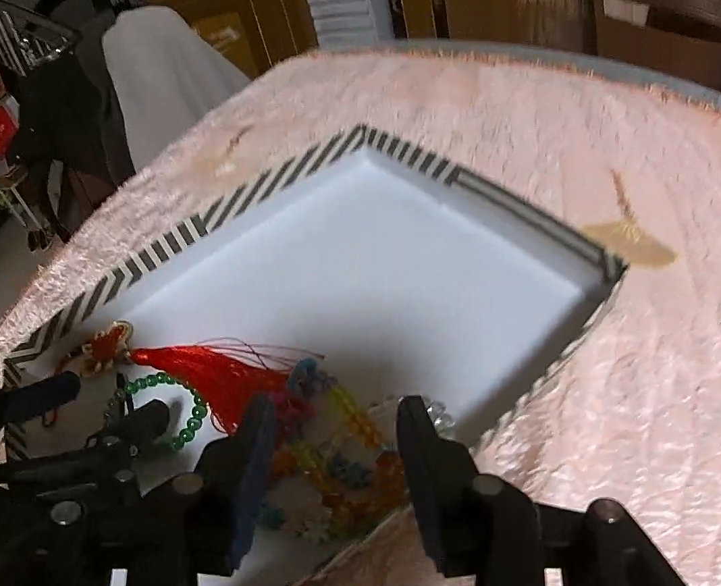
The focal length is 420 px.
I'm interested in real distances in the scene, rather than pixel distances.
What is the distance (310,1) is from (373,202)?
1.034m

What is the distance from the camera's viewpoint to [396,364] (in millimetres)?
212

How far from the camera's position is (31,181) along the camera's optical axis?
2.589 feet

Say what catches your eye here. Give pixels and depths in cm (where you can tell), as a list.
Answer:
- tassel (229, 375): 21.8 cm
- green bracelet (187, 420)
- tray (389, 156): 30.6 cm
- pink cloth (688, 514)

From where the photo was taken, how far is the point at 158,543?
0.057 m

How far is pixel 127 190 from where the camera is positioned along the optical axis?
40.3 cm

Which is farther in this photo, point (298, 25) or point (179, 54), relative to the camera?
point (298, 25)

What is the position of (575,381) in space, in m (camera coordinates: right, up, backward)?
(0.111, -0.044, -0.188)

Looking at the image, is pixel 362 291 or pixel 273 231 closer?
pixel 362 291

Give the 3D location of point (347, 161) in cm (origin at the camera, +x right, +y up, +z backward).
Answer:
(-1.0, 10.6, -32.2)

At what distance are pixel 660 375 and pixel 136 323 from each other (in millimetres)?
332

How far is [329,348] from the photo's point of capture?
22.4 cm

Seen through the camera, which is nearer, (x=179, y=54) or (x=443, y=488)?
(x=443, y=488)

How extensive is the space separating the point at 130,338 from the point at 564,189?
13.18 inches

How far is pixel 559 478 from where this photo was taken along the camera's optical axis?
0.158m

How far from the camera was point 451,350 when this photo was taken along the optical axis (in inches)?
8.39

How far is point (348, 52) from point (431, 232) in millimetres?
459

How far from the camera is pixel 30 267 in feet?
5.960
